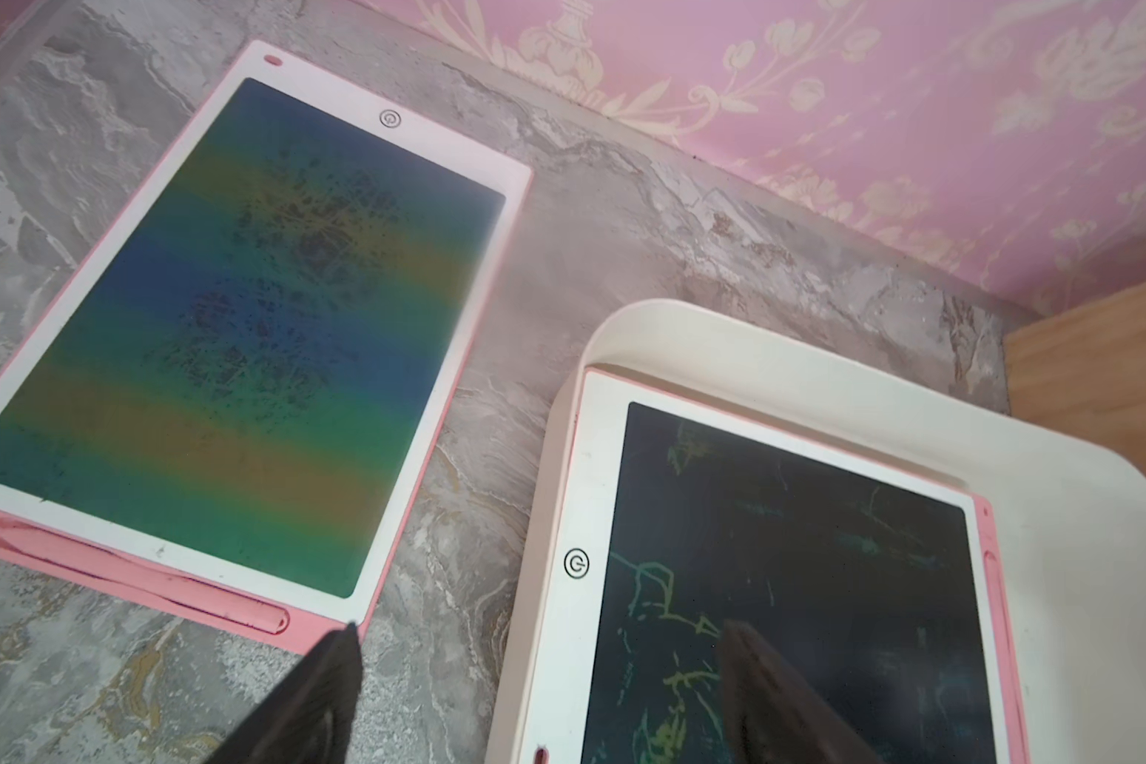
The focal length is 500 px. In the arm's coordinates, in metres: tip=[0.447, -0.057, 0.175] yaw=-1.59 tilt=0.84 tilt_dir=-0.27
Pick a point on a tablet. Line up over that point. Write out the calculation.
Tablet: pixel (207, 420)
Spot straight below the gripper: (450, 593)
Gap right in the image ≈ -0.117 m
Gap up in the image ≈ 0.074 m
Image right, in the arm's axes = (cos(yaw), sin(yaw)) = (cos(-1.59), sin(-1.59)) = (-0.019, -1.000)
Image up, in the arm's axes = (-sin(yaw), cos(yaw)) = (1.000, -0.019)
Move = gap right * image right + gap up * image up = -0.117 * (-0.019, -1.000) + 0.074 * (1.000, -0.019) = (0.076, 0.116) m
Goal = tip + move = (0.447, -0.057) + (0.076, 0.116) = (0.523, 0.059) m
Distance to move = sqrt(0.076^2 + 0.116^2) = 0.139 m
Lined up before the move (within 0.02 m)? 0.139 >= 0.02, so no
